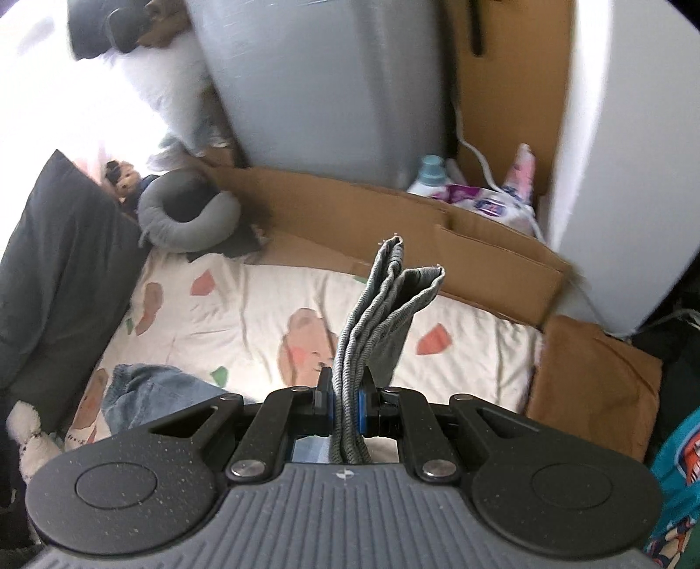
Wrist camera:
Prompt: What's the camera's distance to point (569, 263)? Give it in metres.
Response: Approximately 0.434 metres.

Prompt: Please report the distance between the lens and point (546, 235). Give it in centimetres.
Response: Approximately 53.1 centimetres.

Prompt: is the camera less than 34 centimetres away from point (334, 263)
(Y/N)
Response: N.

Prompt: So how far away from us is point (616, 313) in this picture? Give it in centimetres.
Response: Approximately 45.3 centimetres.

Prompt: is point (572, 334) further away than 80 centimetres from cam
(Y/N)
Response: N.

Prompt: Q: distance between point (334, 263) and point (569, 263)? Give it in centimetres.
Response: Approximately 54.0 centimetres.

